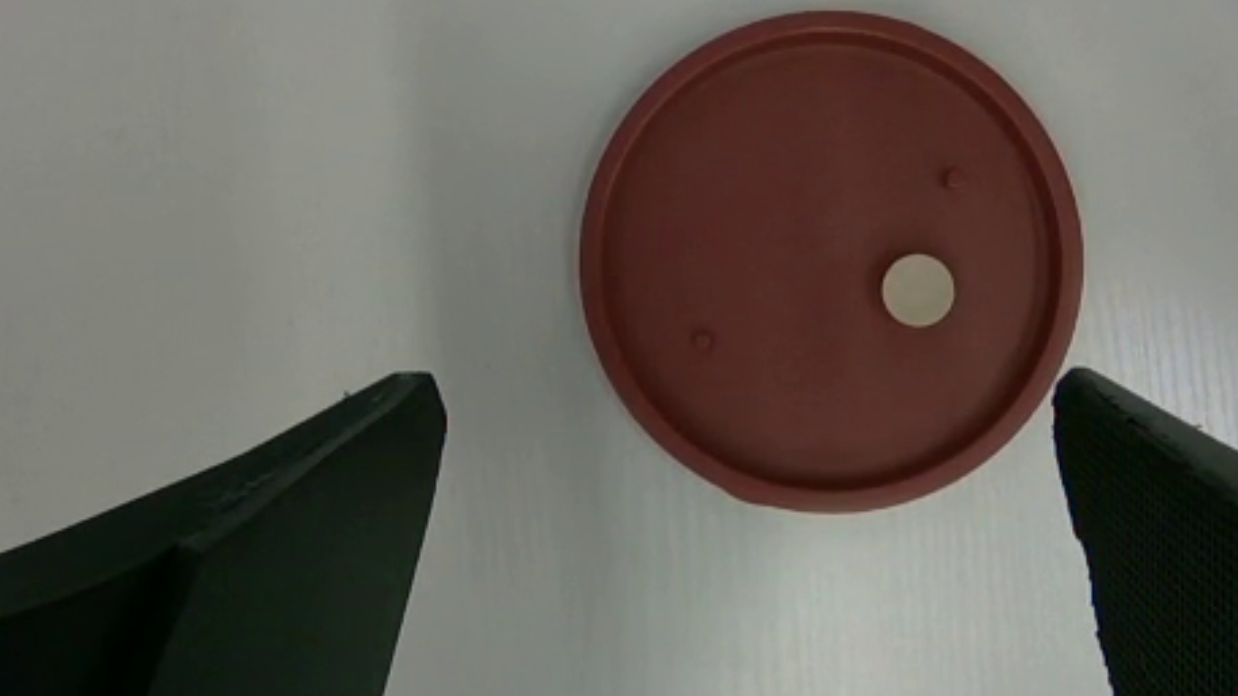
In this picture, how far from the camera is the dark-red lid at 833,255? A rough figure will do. approximately 12 in
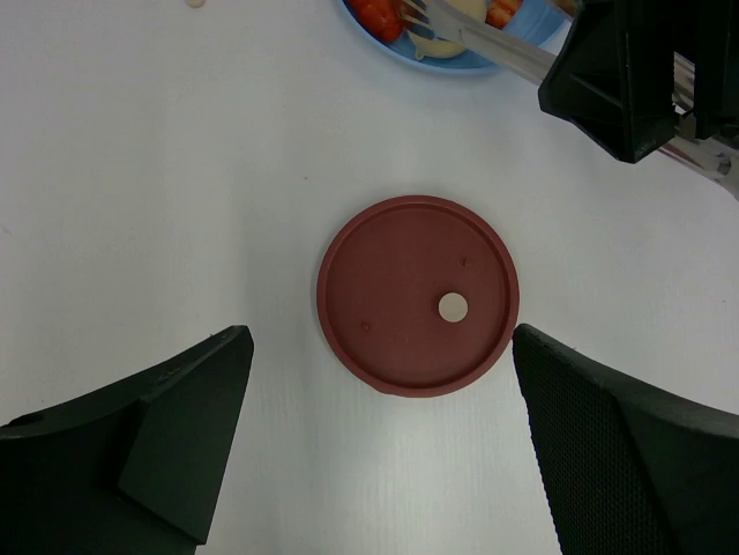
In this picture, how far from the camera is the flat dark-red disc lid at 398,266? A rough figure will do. approximately 13 in
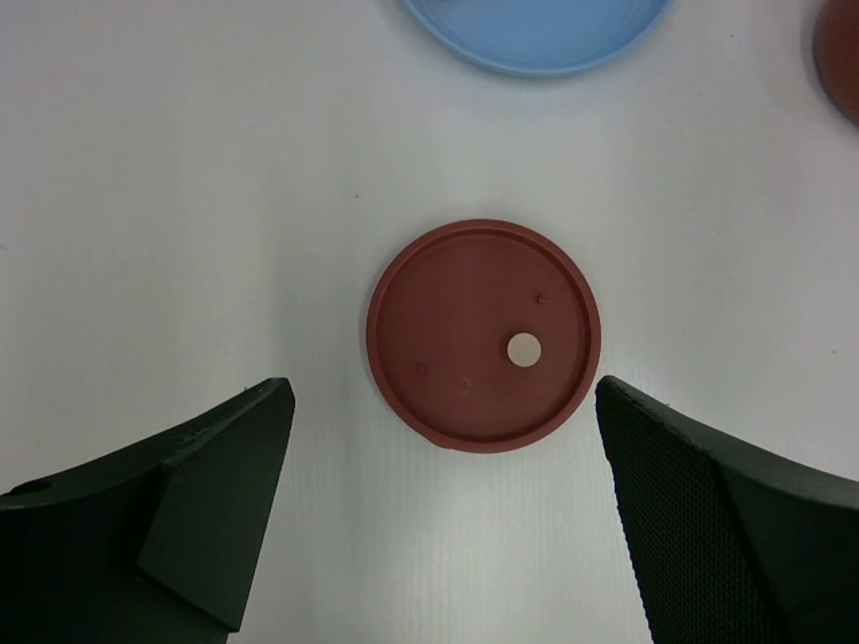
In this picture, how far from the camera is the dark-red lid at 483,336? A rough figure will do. approximately 13 in
